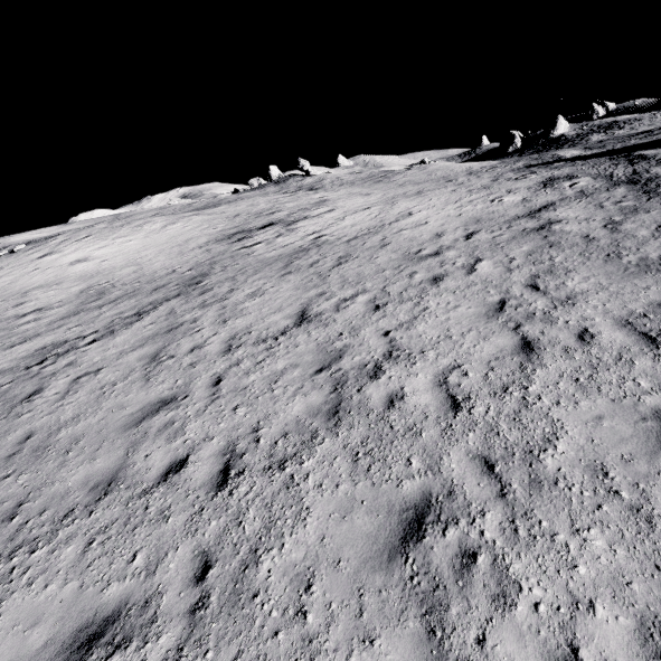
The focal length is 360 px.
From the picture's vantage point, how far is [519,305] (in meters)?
8.62

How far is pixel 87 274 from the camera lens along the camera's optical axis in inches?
673

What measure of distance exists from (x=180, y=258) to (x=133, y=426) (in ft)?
38.8

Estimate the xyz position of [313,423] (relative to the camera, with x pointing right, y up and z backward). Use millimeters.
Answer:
(-303, -1702, -6570)

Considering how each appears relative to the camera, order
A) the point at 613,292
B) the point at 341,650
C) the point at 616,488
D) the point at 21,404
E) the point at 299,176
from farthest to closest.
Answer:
the point at 299,176
the point at 21,404
the point at 613,292
the point at 616,488
the point at 341,650

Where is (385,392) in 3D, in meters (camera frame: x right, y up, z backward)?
(1.07, -1.19, -6.92)

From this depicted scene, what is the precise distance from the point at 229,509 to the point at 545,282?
909 cm

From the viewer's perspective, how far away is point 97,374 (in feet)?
31.6

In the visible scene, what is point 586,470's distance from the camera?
15.8 ft

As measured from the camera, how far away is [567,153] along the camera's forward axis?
28603 mm

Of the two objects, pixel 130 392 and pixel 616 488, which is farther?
pixel 130 392

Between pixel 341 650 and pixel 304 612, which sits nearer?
pixel 341 650

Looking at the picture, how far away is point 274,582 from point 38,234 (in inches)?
1677

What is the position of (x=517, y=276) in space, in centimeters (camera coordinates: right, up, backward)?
(521, 150, -989)

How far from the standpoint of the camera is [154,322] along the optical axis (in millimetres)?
11777

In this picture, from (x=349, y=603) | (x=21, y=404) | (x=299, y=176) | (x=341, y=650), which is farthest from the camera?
(x=299, y=176)

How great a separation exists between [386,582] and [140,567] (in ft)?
10.9

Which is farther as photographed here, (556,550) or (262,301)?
(262,301)

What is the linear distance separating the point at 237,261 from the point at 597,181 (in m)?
17.3

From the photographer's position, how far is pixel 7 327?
13626 millimetres

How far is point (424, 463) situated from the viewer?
17.7ft

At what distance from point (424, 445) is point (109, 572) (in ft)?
15.7

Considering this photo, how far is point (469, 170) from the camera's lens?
30.6 meters
